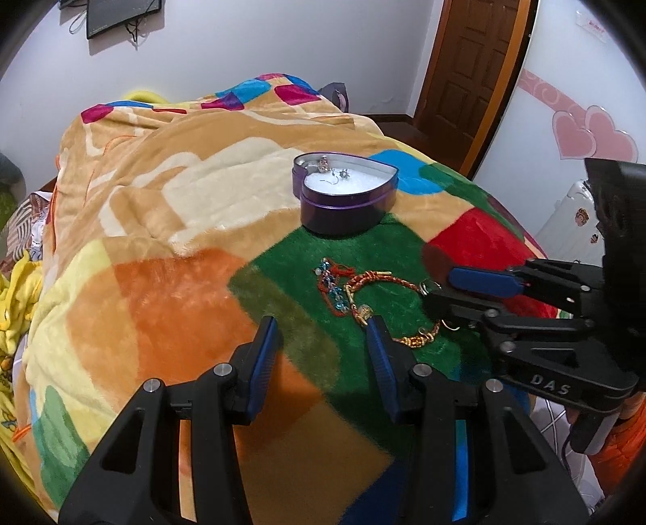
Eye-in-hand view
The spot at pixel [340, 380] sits 120 millimetres from the camera.
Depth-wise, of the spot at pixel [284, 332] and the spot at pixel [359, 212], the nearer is the spot at pixel [284, 332].
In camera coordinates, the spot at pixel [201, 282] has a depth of 153 millimetres.
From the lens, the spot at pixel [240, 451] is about 80 millimetres away.
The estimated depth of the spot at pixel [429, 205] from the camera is 231 millimetres.
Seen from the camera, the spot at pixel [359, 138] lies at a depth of 326 millimetres.
